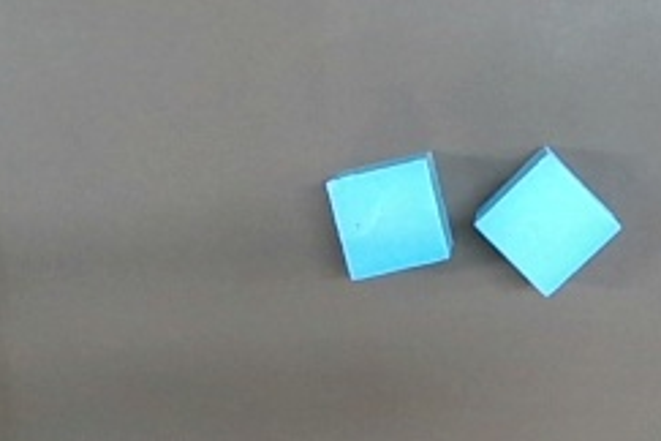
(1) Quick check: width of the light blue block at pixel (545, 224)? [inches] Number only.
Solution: 2.5
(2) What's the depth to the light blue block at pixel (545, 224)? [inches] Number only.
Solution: 23.9
